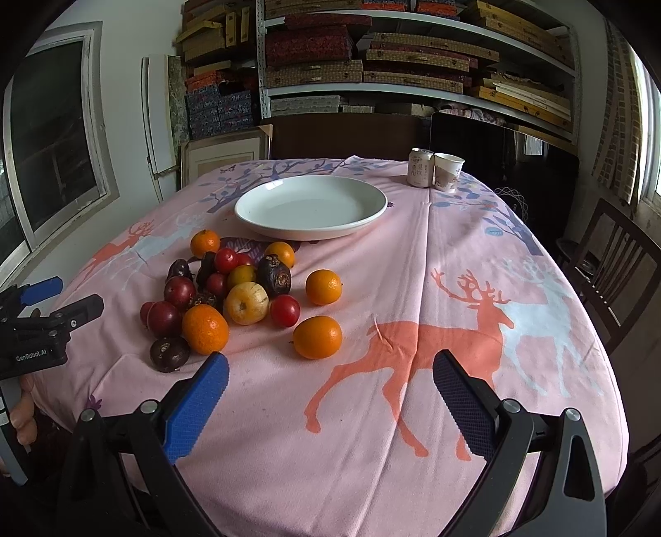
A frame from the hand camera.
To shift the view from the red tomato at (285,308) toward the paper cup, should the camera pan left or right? right
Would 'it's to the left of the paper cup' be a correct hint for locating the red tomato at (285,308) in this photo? yes
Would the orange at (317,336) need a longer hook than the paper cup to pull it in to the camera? no
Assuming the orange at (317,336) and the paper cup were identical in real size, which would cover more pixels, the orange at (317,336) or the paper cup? the orange
